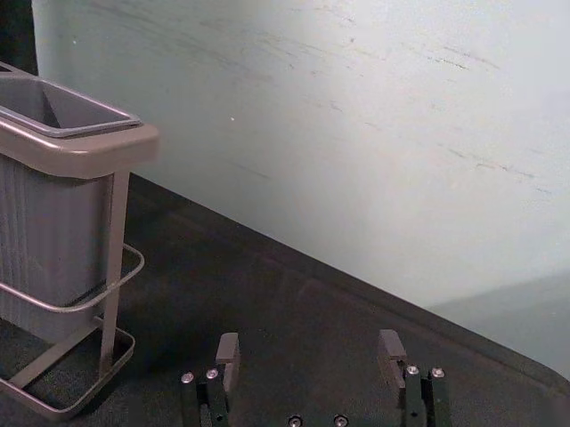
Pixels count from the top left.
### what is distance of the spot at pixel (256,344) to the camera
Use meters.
0.288 meters

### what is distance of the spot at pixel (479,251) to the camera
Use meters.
0.652 meters

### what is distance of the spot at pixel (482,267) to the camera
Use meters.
0.661 meters

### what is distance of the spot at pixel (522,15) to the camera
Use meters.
0.510 meters

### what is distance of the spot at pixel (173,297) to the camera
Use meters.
0.302 meters

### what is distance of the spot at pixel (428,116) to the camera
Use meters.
0.597 meters

